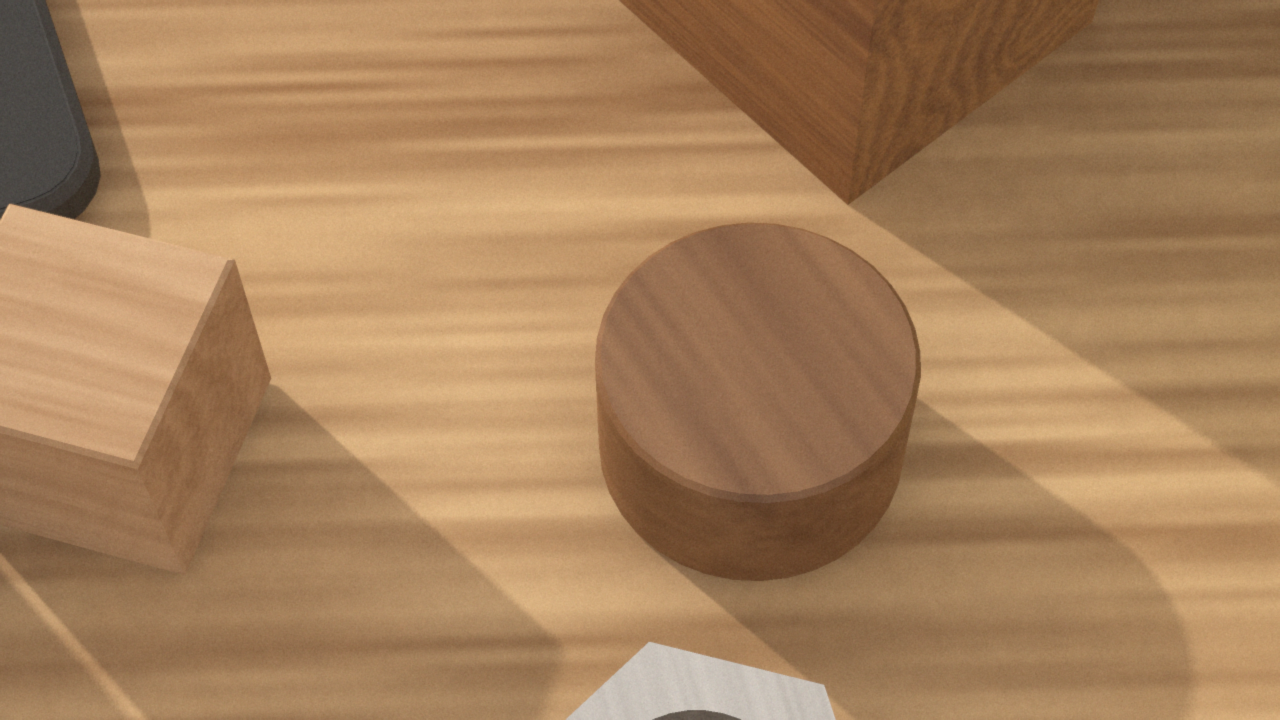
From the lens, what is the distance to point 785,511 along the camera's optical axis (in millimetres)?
274

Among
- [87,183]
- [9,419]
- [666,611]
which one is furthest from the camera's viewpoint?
[87,183]

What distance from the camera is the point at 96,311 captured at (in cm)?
27.7

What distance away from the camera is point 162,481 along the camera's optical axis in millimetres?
275

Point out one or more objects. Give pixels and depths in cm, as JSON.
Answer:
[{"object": "cylinder", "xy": [755, 399], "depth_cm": 27.8}]

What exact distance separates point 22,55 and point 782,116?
0.12 m

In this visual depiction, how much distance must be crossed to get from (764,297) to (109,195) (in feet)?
0.35

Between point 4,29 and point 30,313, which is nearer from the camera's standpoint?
point 30,313

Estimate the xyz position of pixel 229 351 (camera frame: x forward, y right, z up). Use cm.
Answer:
(28.8, -5.5, 0.1)

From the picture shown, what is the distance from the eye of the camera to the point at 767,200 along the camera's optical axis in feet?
1.06

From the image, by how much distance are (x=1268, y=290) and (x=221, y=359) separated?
0.498 ft

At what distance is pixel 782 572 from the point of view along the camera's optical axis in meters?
0.29

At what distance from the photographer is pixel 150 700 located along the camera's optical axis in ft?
0.93

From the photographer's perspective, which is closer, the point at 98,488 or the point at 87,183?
the point at 98,488

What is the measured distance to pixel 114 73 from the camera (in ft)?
1.11

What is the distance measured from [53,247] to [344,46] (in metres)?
0.07

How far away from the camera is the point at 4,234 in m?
0.28

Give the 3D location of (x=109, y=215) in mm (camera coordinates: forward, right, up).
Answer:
(324, -80, 22)
